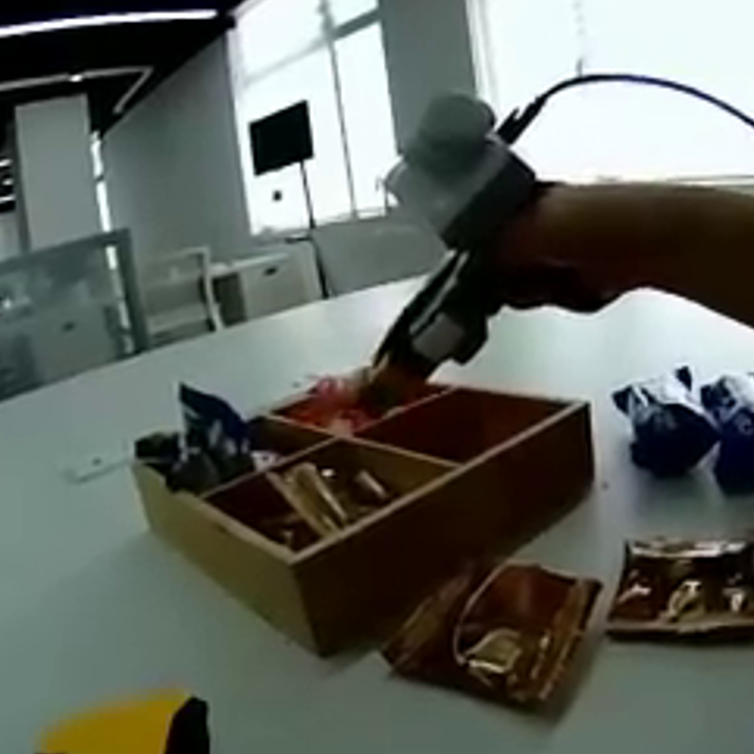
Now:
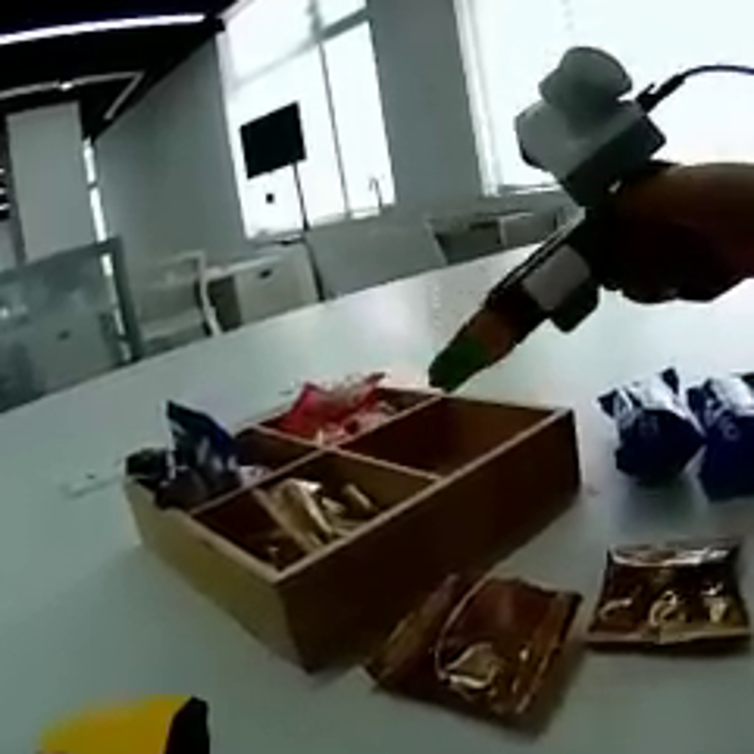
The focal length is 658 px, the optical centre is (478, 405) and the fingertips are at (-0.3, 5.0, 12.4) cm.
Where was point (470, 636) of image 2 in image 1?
[489, 622]
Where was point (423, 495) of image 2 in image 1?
[439, 483]
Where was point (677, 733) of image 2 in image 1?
[692, 725]
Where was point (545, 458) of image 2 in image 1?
[558, 450]
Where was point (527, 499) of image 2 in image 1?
[541, 489]
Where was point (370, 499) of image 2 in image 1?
[384, 486]
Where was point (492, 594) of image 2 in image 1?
[510, 580]
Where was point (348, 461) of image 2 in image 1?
[362, 448]
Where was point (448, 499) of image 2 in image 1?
[463, 487]
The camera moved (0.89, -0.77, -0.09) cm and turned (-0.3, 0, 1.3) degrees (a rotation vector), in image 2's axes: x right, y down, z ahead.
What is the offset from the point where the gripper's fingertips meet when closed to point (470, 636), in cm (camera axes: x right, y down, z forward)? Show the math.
Match in image 1: (489, 622)
Lens distortion: small
Corrected for the turn = (489, 622) rotated by (0.3, 0, -1.3) degrees = (494, 618)
Parallax in x = 494 - 470 = 24 px
Pixels from centre = 494 - 478 = 16 px
Depth = (focal length * move right - pixels from centre * move ahead) / parallax = (658 * 0.89 - 16 * (-0.09)) / 24 = (585.62 - (-1.44)) / 24 = 587.06 / 24 = 24.5 cm
Right of the camera: about -0.3 cm
Down from the camera: about 9.0 cm
Offset = (right, down, depth) - fingertips = (-0.3, 9.0, 24.5) - (-0.3, 5.0, 12.4) = (0.0, 4.0, 12.1) cm
Would the fingertips close on that exact spot? no
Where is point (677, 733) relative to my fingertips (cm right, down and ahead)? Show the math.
Match in image 1: (692, 725)
Lens distortion: too large to triangulate
Depth by eye: about 19.5 cm
Right of the camera: about 6.7 cm
Down from the camera: about 11.1 cm
Offset = (right, down, depth) - fingertips = (6.7, 11.1, 19.5) - (-0.3, 5.0, 12.4) = (7.0, 6.1, 7.1) cm
Would the fingertips close on that exact spot? no
